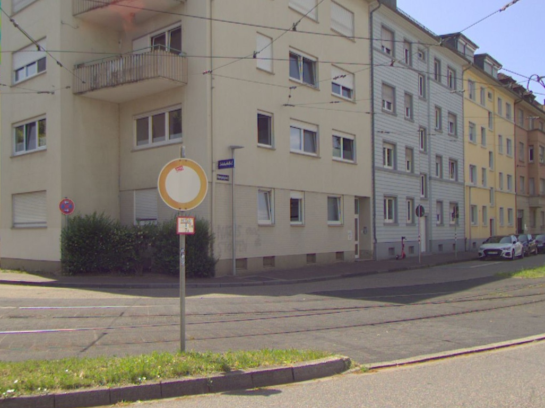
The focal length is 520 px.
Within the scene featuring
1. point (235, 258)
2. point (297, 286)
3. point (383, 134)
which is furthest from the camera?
point (383, 134)

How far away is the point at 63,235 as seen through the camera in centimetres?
1881

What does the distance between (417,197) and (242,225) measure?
17.6 meters

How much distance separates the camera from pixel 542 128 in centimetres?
6373

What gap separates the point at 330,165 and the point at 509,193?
32310 millimetres

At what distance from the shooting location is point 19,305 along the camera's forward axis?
34.1ft

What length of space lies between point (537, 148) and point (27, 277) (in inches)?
2158

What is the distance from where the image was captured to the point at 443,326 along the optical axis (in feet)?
29.3

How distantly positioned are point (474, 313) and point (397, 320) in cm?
182

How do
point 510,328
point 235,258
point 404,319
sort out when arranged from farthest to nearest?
1. point 235,258
2. point 404,319
3. point 510,328

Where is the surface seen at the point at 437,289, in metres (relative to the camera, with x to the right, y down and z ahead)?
(4.27, 2.18, 14.45)

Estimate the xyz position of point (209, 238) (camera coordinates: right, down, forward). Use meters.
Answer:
(-2.27, 1.18, 18.47)

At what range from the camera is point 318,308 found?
10.9 meters

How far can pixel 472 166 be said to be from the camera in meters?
43.2

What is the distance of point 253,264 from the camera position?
67.7ft

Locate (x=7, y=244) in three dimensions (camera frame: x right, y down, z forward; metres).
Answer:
(-11.60, 1.68, 21.50)

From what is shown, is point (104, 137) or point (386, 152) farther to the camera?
point (386, 152)

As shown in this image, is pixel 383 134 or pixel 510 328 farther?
pixel 383 134

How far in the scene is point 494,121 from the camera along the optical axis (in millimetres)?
48483

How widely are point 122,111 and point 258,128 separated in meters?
5.73

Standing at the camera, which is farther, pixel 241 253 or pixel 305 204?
pixel 305 204

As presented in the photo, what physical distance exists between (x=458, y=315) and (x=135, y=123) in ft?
51.5

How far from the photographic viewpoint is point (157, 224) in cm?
1869
